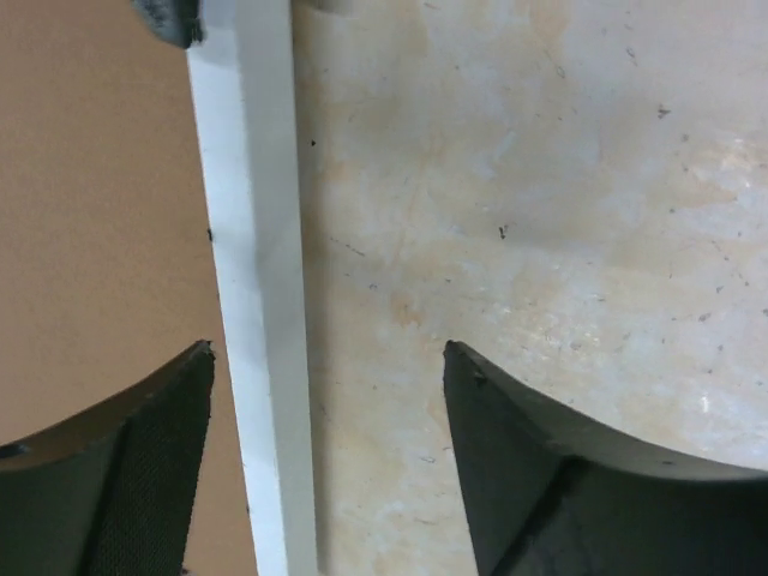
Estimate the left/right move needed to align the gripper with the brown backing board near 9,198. 16.7 centimetres to the left.
